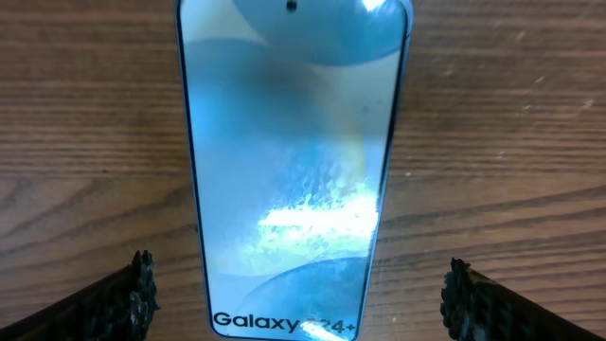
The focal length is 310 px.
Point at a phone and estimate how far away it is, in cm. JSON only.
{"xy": [294, 62], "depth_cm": 10.0}
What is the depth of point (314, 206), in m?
0.123
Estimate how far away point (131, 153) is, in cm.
12.7
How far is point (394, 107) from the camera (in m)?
0.107
